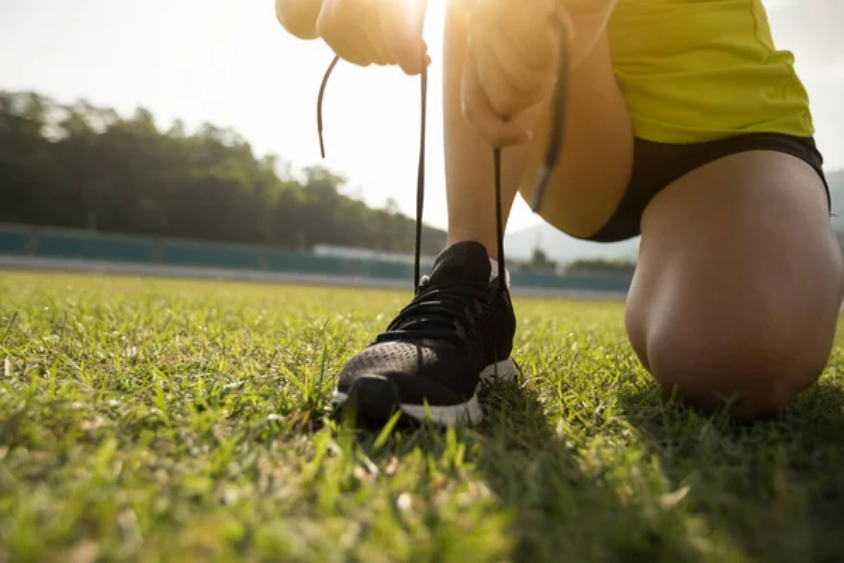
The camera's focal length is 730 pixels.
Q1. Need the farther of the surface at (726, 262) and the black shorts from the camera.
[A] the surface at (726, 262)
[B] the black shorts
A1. [B]

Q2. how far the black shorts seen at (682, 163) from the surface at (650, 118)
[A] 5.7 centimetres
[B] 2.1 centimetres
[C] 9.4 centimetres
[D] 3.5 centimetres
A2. [A]

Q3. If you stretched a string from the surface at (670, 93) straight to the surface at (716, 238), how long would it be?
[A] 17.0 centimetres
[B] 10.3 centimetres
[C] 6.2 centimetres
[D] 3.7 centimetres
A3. [A]

